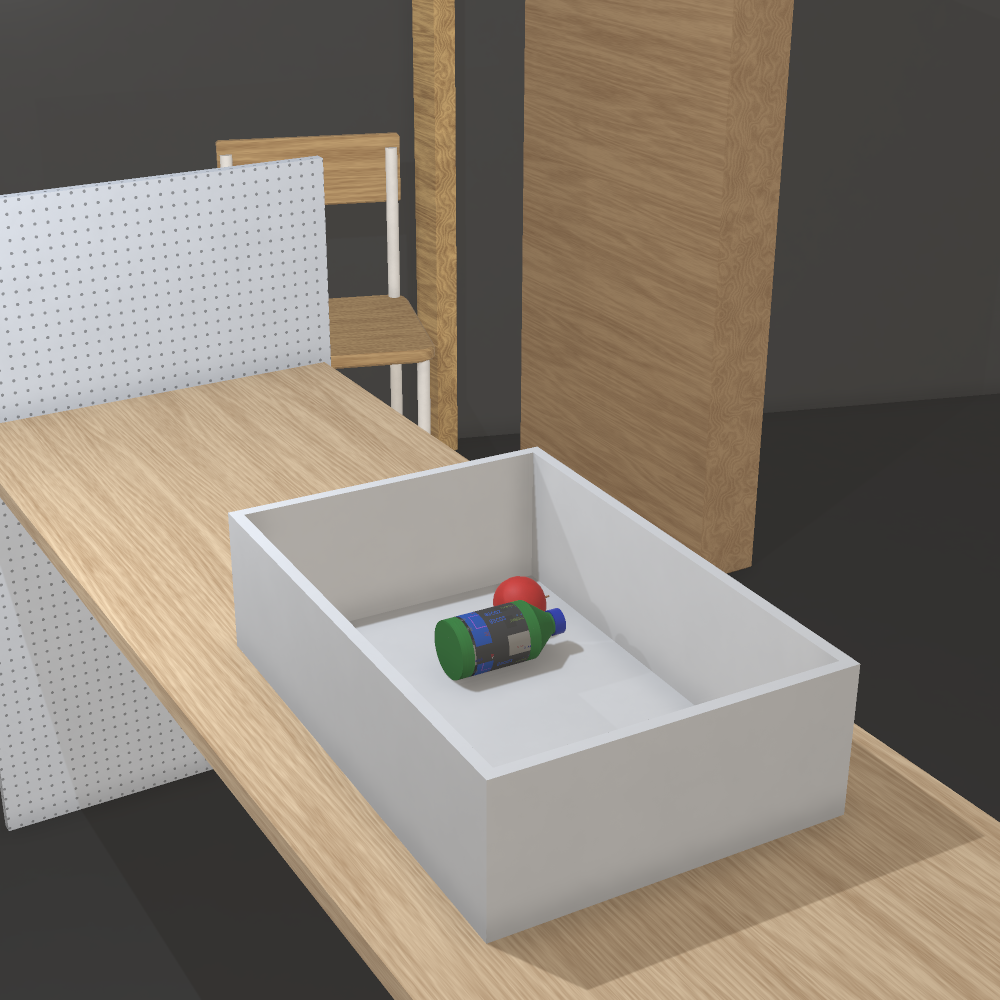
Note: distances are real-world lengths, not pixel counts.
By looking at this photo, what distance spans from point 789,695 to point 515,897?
313mm

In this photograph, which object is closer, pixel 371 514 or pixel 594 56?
pixel 371 514

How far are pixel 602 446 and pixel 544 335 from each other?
1.062 feet

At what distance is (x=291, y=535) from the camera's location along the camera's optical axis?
1902mm

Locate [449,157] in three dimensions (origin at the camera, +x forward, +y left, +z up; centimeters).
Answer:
(401.4, 12.1, 82.2)

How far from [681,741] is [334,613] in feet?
1.243

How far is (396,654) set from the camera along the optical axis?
1914 millimetres

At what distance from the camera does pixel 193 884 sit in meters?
2.699

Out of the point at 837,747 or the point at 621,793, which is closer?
the point at 621,793

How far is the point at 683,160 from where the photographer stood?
3.393 metres

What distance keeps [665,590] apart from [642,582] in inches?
1.80

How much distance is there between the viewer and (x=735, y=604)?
5.603 feet

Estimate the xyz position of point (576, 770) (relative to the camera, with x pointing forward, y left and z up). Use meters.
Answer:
(1.437, -0.066, -0.233)

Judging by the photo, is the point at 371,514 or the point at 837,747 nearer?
the point at 837,747

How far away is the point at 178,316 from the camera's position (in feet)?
8.686

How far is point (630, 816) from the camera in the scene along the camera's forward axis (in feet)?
4.893

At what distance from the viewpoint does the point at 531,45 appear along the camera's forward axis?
3791mm
